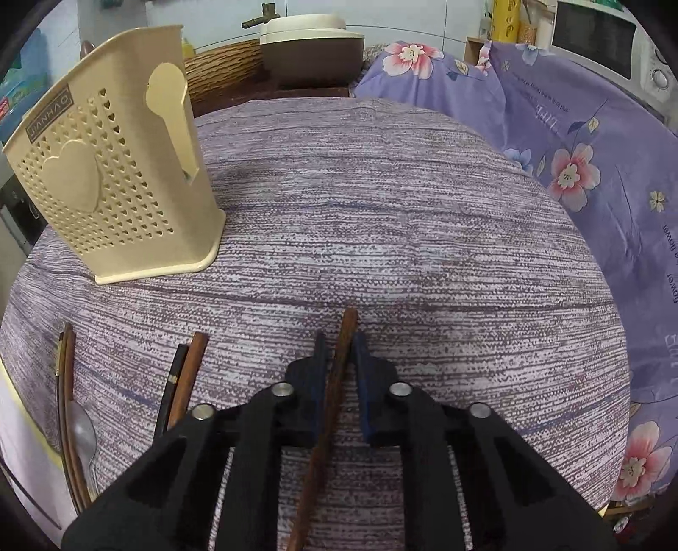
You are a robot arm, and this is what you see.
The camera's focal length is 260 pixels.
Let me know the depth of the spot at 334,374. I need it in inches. I'd estimate 4.6 in.
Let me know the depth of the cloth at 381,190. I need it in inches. I'd estimate 8.1 in.
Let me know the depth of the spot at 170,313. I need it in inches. I'd estimate 5.5 in.
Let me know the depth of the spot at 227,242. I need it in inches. I'd estimate 6.9 in.
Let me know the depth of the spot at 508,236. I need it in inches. I'd estimate 6.8 in.
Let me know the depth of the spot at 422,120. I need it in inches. I'd estimate 12.0 in.
